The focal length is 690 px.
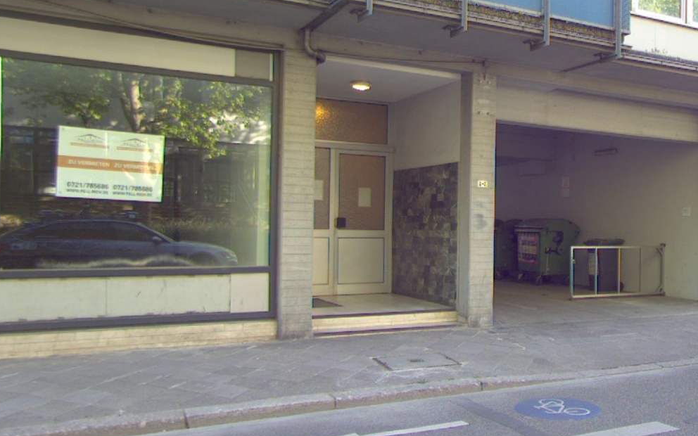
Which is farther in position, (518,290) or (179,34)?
(518,290)

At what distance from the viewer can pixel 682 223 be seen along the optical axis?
12239 millimetres

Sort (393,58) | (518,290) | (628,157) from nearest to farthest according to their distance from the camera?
(393,58), (518,290), (628,157)

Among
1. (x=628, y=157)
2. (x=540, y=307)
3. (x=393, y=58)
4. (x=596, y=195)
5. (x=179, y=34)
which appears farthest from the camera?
(x=596, y=195)

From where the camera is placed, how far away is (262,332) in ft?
27.7

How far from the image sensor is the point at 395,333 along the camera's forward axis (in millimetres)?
8499

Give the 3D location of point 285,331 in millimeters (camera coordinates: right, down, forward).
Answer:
(-713, 1284, 8397)

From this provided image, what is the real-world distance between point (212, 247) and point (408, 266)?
3.31 meters

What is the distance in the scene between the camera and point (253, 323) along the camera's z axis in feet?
27.4

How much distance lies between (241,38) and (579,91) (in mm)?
5403

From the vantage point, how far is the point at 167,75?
822cm

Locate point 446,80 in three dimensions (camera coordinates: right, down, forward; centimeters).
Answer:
(139, -187, 974)

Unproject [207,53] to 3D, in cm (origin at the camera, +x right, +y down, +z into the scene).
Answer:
(-155, -179, 820)

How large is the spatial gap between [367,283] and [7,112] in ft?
28.4

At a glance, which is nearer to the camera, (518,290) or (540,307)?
(540,307)

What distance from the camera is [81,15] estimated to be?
7785mm

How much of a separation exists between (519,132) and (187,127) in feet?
23.7

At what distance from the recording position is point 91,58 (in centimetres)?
778

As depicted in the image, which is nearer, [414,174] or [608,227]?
[414,174]

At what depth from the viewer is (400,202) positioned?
37.1 ft

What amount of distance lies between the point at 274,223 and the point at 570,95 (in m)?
5.23

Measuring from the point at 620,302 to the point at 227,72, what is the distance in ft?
23.1

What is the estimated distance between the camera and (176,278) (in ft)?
26.7
